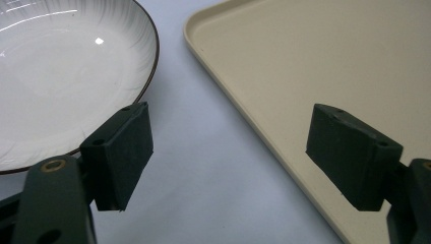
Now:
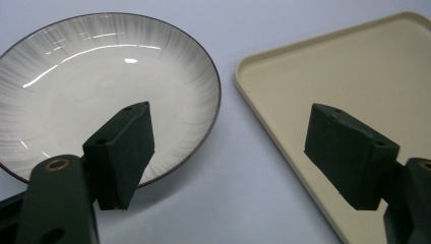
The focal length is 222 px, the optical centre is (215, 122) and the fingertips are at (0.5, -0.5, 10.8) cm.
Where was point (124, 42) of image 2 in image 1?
[57, 9]
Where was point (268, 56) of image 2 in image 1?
[223, 10]
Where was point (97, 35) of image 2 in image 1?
[23, 4]
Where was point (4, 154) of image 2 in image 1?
out of view
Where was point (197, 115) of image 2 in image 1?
[138, 79]
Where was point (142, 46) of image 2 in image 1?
[79, 11]
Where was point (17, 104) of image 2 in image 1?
out of view
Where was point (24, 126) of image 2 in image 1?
out of view
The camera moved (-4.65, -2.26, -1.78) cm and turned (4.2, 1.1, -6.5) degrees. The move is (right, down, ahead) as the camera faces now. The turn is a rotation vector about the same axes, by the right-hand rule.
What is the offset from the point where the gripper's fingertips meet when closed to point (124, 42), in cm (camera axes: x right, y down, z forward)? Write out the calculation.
In image 1: (57, 9)
Lens distortion: small
With the camera's turn undone = (57, 9) rotated by (-4.2, -1.1, 6.5) degrees = (69, 11)
Disparity in x = 69 - 124 = -55 px
Pixels from centre = 69 - 215 = -146 px
Depth = (focal length * move right - pixels from centre * move ahead) / disparity = (222 * (-4.65) - (-146) * (-1.78)) / (-55) = (-1032.3 - 259.88) / (-55) = -1292.18 / (-55) = 23.5 cm
Right of the camera = (x - centre x) * depth / focal length = (124 - 215) * 23.5 / 222 = -9.6 cm
Down from the camera = (y - centre y) * depth / focal length = (42 - 122) * 23.5 / 222 = -8.5 cm
From the fingertips = (right, down, depth) - fingertips = (-9.6, -8.5, 23.5) - (0.5, -0.5, 10.8) = (-10.1, -8.0, 12.7) cm
Between the fingers? no
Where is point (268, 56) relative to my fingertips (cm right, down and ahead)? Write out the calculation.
In image 1: (223, 10)
Lens distortion: small
With the camera's turn undone = (223, 10) rotated by (-4.2, -1.1, 6.5) degrees = (230, 31)
Disparity in x = 230 - 268 = -38 px
Pixels from centre = 230 - 215 = 15 px
Depth = (focal length * move right - pixels from centre * move ahead) / disparity = (222 * (-4.65) - 15 * (-1.78)) / (-38) = (-1032.3 - (-26.7)) / (-38) = -1005.6 / (-38) = 26.5 cm
Right of the camera = (x - centre x) * depth / focal length = (268 - 215) * 26.5 / 222 = 6.3 cm
Down from the camera = (y - centre y) * depth / focal length = (56 - 122) * 26.5 / 222 = -7.9 cm
From the fingertips = (right, down, depth) - fingertips = (6.3, -7.9, 26.5) - (0.5, -0.5, 10.8) = (5.8, -7.4, 15.7) cm
Between the fingers? no
